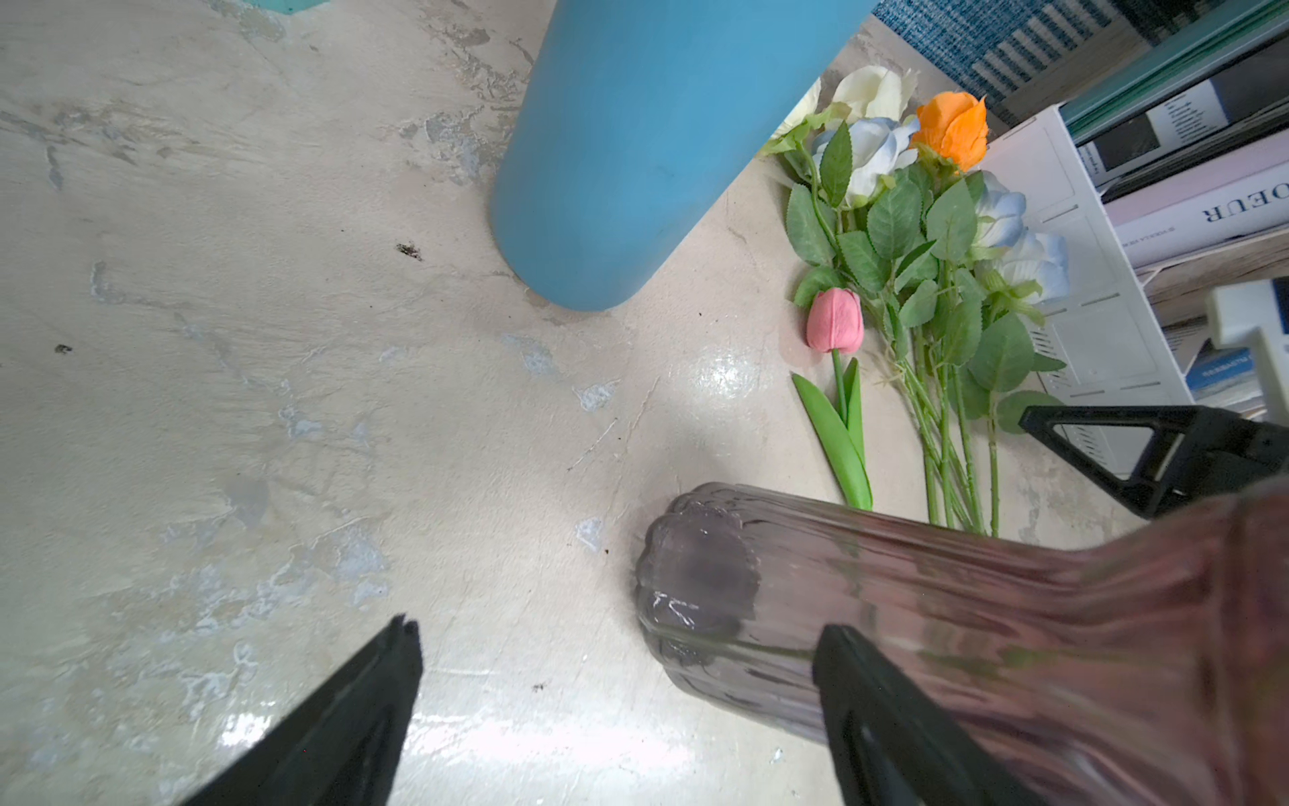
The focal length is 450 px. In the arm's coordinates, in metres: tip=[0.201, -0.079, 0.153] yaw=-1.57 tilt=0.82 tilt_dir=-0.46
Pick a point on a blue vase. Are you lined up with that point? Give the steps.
Blue vase: pixel (664, 88)
Going straight down, the gripper lands at: (501, 572)
Offset right in the picture: about 0.013 m
Offset up in the picture: about 0.136 m
Picture right, in the arm's axes = (cos(yaw), sin(yaw)) = (cos(-1.57), sin(-1.57)) = (0.001, -1.000)
Picture up, in the arm's axes = (-sin(yaw), cos(yaw)) = (1.000, 0.001)
Move = offset right * picture right + offset up * picture up = 0.013 * (0.001, -1.000) + 0.136 * (1.000, 0.001) = (0.136, -0.013) m
New position = tip + move = (0.201, -0.079) + (0.136, -0.013) = (0.337, -0.092) m
Distance to move = sqrt(0.136^2 + (-0.013)^2) = 0.137 m
Lined up (within 0.02 m)? 0.137 >= 0.02, so no
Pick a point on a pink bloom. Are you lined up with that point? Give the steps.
Pink bloom: pixel (834, 326)
Going straight down, the gripper lands at: (501, 572)
Offset right in the picture: about 0.211 m
Offset up in the picture: about 0.141 m
Picture right, in the arm's axes = (cos(yaw), sin(yaw)) = (cos(-1.57), sin(-1.57)) = (0.001, -1.000)
Picture up, in the arm's axes = (-sin(yaw), cos(yaw)) = (1.000, 0.001)
Move = offset right * picture right + offset up * picture up = 0.211 * (0.001, -1.000) + 0.141 * (1.000, 0.001) = (0.141, -0.211) m
New position = tip + move = (0.201, -0.079) + (0.141, -0.211) = (0.342, -0.290) m
Distance to move = sqrt(0.141^2 + (-0.211)^2) = 0.254 m
Lined up (within 0.02 m)? 0.254 >= 0.02, so no
